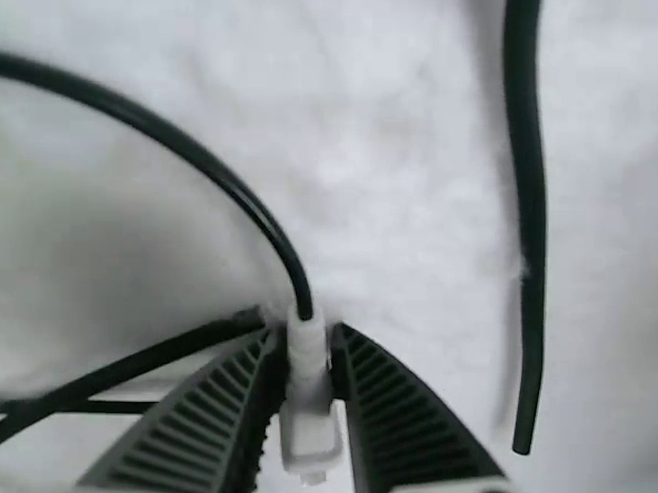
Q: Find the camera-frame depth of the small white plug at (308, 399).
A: 12.0 cm.
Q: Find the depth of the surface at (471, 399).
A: 14.8 cm.
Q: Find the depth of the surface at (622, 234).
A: 11.4 cm.
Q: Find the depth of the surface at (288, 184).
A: 9.9 cm.
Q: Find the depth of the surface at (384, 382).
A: 10.6 cm.
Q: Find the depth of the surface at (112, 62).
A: 8.3 cm.
